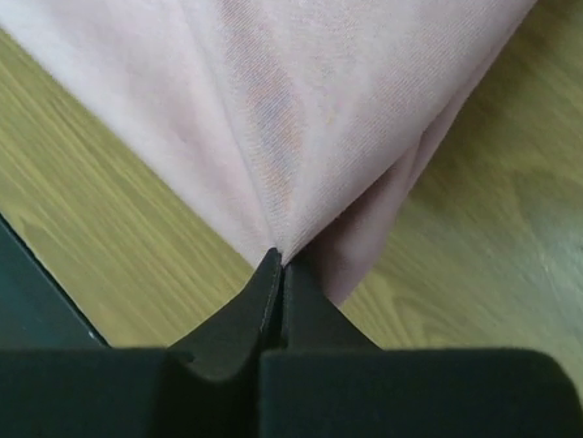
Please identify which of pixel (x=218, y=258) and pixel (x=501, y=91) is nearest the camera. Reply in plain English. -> That's pixel (x=501, y=91).
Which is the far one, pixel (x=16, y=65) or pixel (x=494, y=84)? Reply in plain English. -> The farther one is pixel (x=16, y=65).
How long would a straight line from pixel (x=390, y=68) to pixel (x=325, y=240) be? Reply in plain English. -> approx 5.2 cm
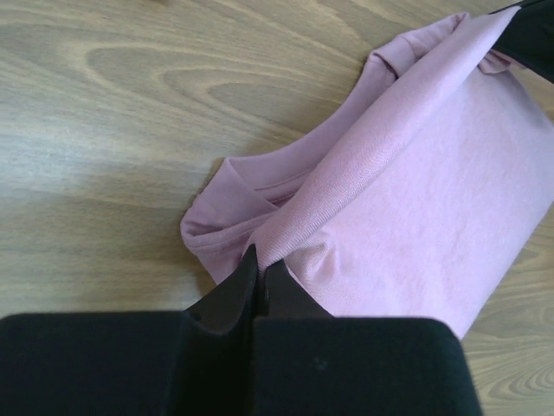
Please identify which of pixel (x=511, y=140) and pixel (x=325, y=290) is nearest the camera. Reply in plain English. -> That's pixel (x=325, y=290).
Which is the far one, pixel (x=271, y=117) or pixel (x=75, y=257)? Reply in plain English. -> The farther one is pixel (x=271, y=117).
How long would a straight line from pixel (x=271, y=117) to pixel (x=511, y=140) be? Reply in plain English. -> approx 19.6 cm
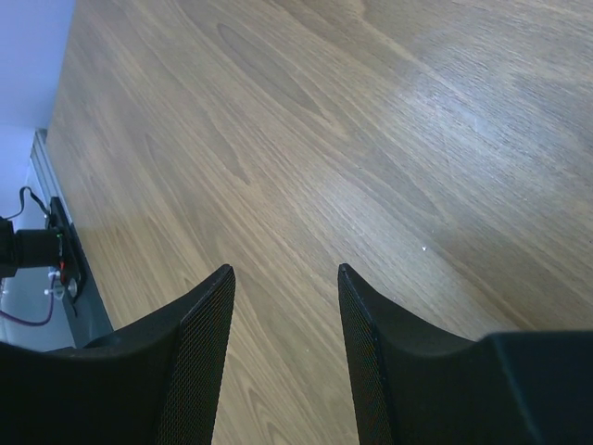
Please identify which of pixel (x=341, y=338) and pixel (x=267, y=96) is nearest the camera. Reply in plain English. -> That's pixel (x=341, y=338).
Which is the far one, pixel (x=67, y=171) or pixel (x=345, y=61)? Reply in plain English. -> The farther one is pixel (x=67, y=171).
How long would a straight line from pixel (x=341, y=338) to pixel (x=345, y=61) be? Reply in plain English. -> approx 18.0 cm
